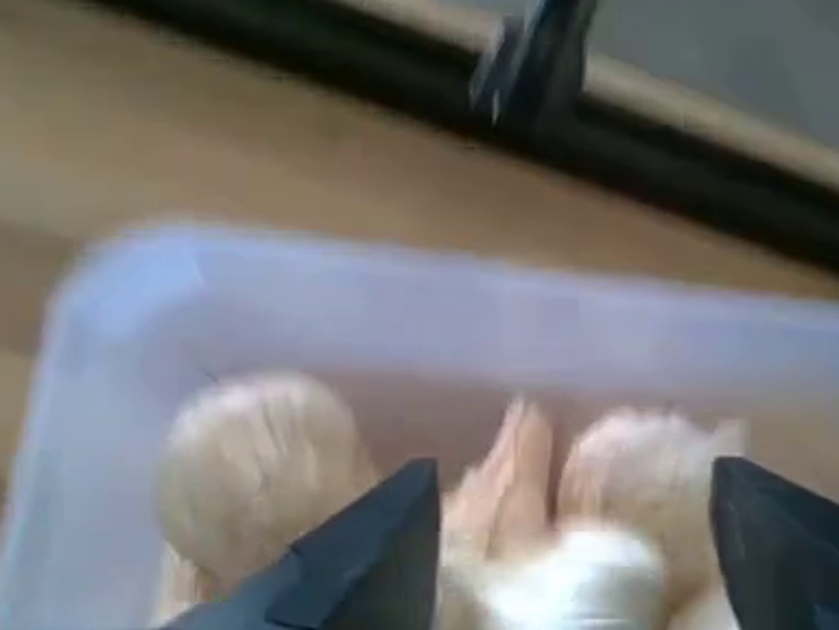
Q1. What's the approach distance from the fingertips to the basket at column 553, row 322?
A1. Only counting the approach direction, the basket at column 553, row 322 is forward of the fingertip plane by 42mm.

